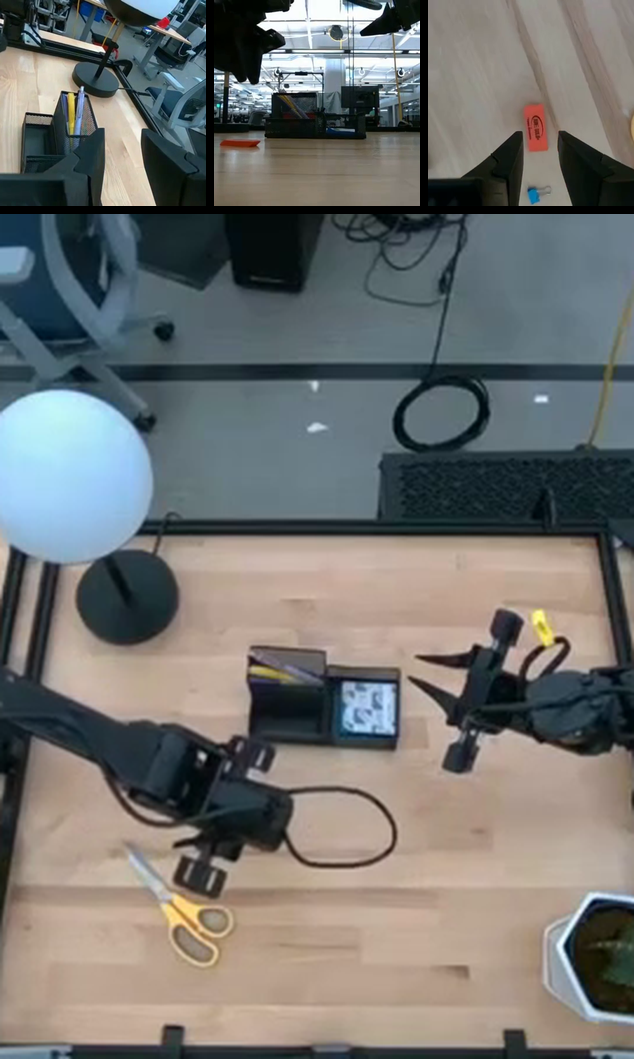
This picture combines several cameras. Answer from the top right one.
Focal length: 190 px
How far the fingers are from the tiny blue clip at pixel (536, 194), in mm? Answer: 116 mm.
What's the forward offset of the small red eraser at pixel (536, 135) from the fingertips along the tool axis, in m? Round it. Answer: 0.07 m.
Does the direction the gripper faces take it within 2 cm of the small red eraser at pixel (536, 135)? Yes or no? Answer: No.
